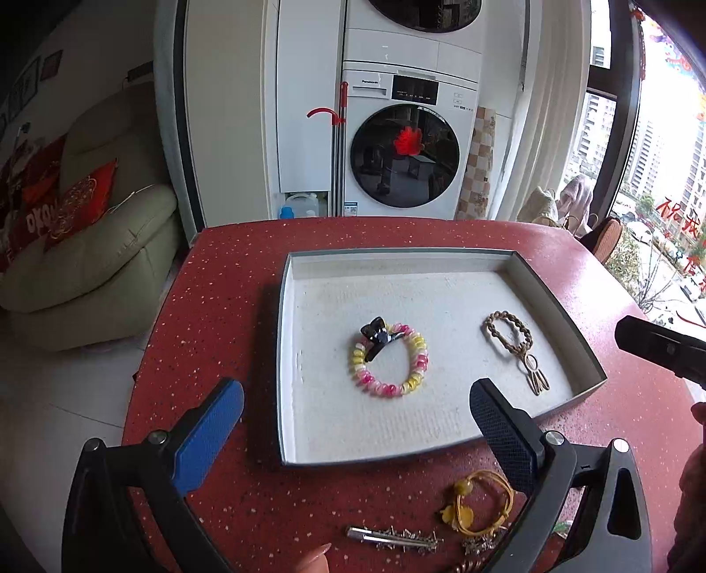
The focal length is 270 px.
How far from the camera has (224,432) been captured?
87 mm

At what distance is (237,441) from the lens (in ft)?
0.56

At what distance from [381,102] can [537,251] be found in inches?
35.06

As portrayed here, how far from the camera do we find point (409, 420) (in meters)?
0.19

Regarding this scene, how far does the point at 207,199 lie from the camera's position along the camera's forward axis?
81.6 cm

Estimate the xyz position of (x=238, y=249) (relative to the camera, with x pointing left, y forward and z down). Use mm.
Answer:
(165, 352, -72)

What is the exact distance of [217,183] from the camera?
0.78 meters

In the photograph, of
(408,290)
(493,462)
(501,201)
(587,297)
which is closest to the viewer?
(493,462)

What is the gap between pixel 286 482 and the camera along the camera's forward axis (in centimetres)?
15.3

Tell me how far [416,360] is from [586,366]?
7.46 inches

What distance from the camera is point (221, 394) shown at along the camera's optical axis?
9.3 cm

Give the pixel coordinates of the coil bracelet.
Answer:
[391,359]

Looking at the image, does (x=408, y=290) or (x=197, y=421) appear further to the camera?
(x=408, y=290)

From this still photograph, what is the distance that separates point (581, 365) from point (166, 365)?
41.9cm

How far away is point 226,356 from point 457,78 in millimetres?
1273

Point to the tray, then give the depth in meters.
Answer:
(283, 353), 0.200 meters

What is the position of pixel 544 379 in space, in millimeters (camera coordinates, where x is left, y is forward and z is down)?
(-183, 210, 76)

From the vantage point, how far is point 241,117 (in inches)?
25.26

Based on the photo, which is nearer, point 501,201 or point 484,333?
point 484,333
